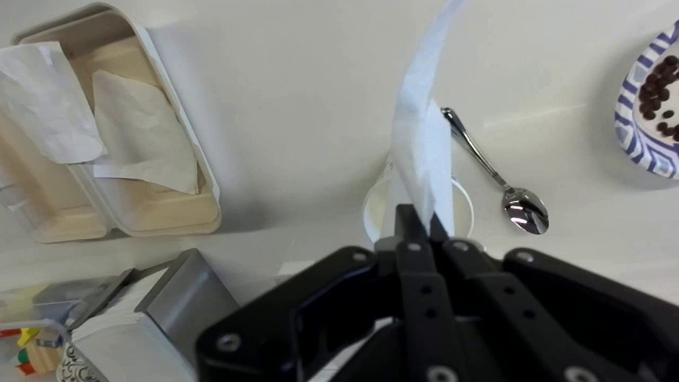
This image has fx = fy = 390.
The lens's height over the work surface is 0.383 m.
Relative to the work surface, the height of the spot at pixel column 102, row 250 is 0.000 m.
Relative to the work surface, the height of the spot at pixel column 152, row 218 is 0.025 m.
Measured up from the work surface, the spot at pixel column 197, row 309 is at 0.057 m.
